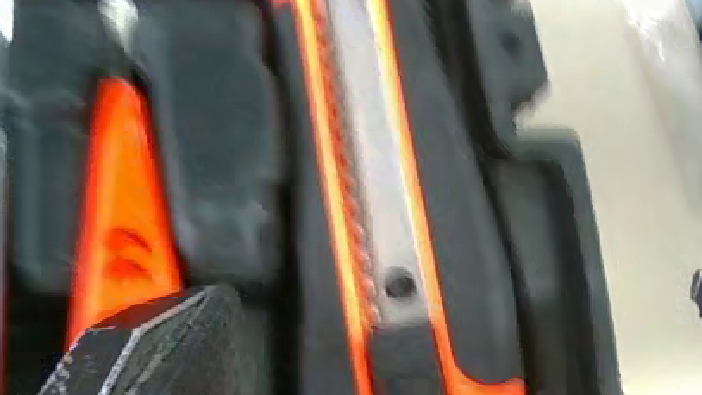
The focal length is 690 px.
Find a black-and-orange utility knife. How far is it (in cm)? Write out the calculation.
Pixel: (409, 388)
Edges: (299, 273), (505, 256)
Apparent span = √((505 − 299)² + (273 − 256)²) = 207 px
Real span ≈ 3.6 cm
Distance from the camera = focal length × real span ÷ apparent span = 690 × 3.6 ÷ 207 = 12.0 cm
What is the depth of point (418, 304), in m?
0.11
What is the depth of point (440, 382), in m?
0.11
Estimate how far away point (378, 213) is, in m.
0.12
